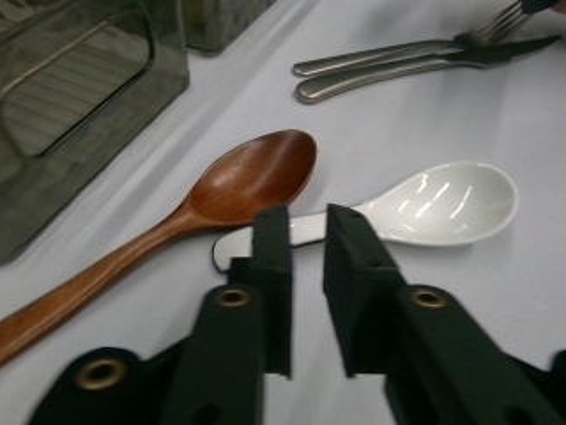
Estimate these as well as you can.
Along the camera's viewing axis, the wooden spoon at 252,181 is 6.8 inches out.
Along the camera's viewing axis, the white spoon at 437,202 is 6.9 inches out.
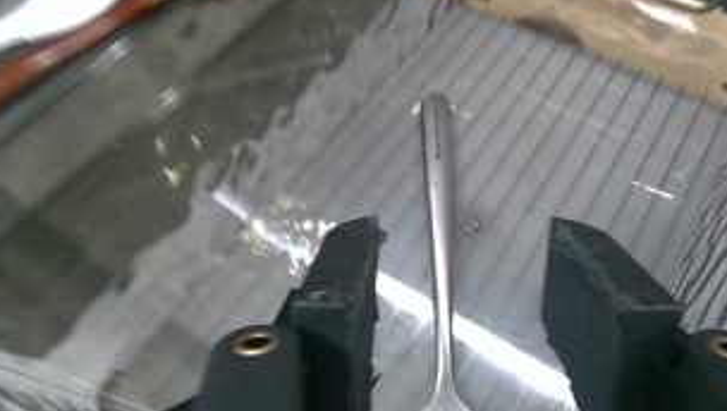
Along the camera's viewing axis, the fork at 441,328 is 7.1 inches out.
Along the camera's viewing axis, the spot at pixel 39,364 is 7.5 inches out.
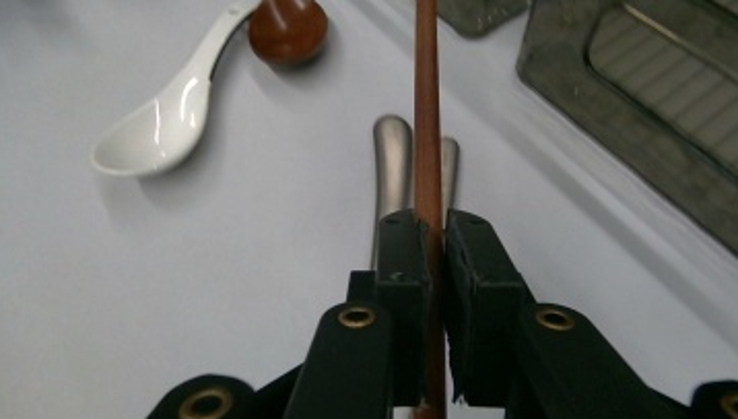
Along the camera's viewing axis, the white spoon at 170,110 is 8.5 inches out.
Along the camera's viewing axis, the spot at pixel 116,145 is 8.0 inches out.
